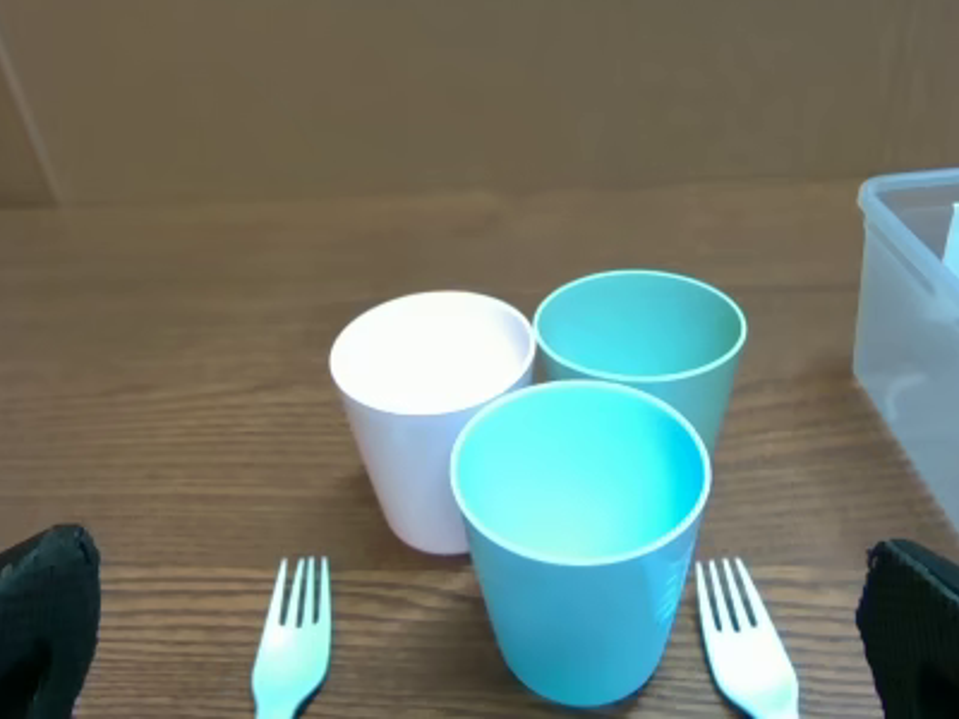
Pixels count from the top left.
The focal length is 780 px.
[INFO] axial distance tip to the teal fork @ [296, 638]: 0.121 m
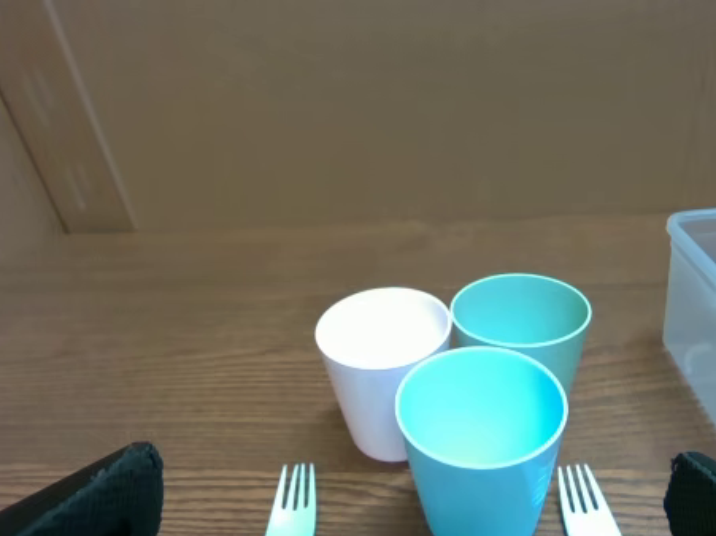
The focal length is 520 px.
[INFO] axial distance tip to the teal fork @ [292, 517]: 0.121 m
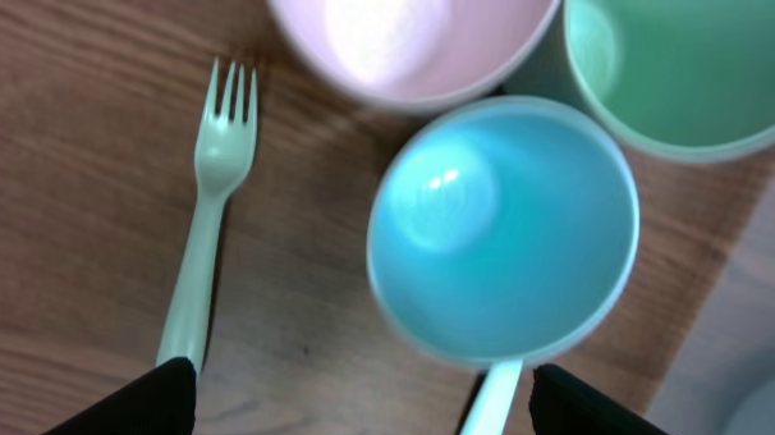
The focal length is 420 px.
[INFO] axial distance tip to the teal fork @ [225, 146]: 0.109 m
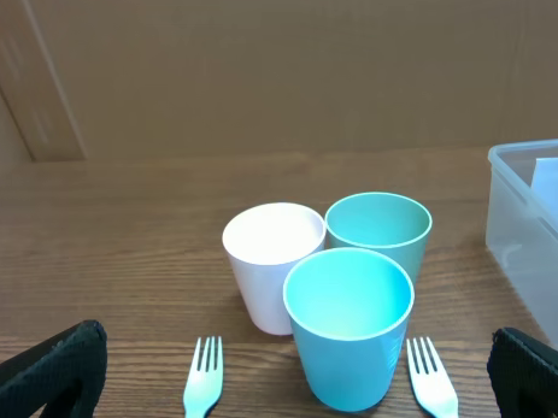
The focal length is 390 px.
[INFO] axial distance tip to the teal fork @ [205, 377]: 0.121 m
